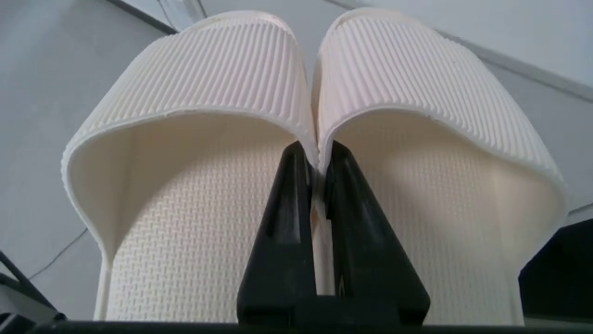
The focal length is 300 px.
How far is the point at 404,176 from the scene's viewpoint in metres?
0.156

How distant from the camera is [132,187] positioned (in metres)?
0.156

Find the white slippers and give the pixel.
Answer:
(315,139)

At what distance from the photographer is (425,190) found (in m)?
0.155

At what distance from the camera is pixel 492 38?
37.4 cm

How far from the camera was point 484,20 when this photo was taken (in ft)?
1.203

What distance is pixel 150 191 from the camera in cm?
15.5
